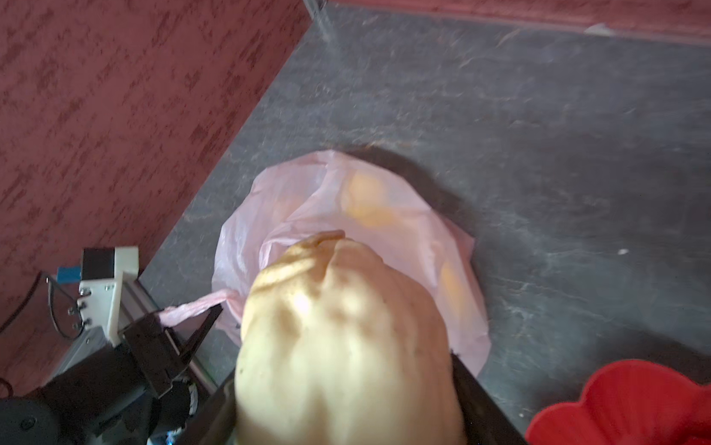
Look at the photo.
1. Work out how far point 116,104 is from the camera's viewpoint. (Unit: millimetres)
Looks like 468 millimetres.
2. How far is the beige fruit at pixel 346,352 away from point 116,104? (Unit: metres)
About 0.608 metres.
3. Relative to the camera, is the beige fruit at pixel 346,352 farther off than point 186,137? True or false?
False.
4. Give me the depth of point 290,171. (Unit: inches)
15.3 inches or so.
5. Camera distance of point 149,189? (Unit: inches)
About 22.5 inches.
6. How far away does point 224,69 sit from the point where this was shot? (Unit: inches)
23.3 inches, roughly.
